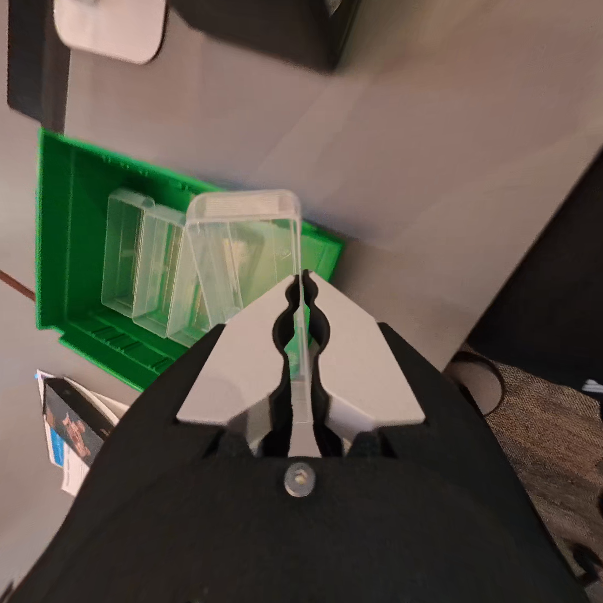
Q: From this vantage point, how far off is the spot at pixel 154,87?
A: Somewhere near 30.0 cm.
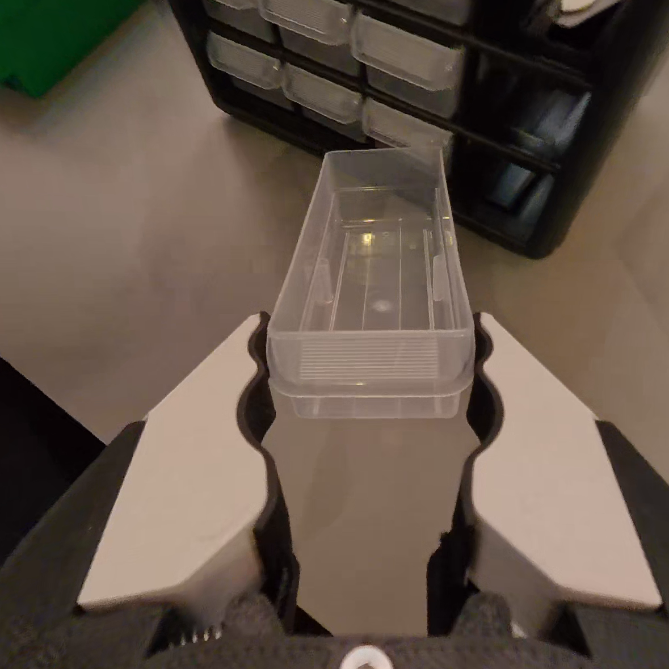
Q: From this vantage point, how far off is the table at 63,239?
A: Somewhere near 33.4 cm.
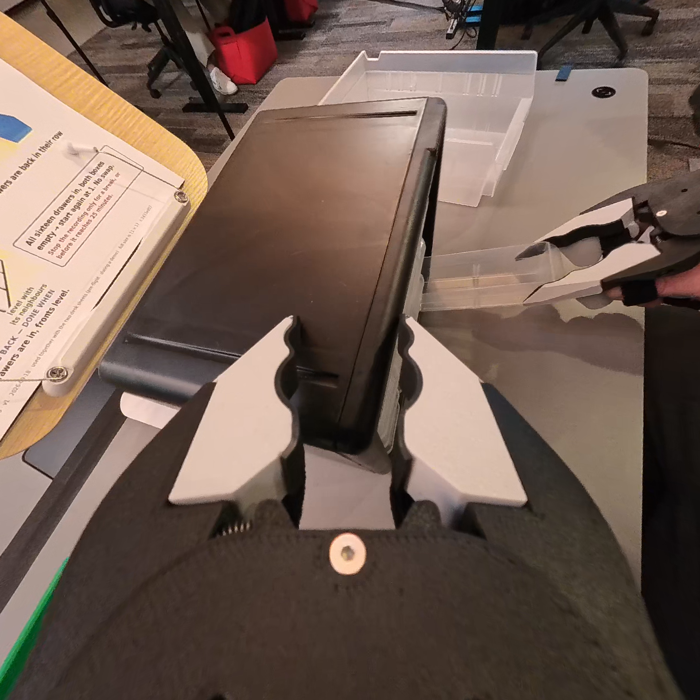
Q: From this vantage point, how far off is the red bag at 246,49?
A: Somewhere near 205.1 cm.
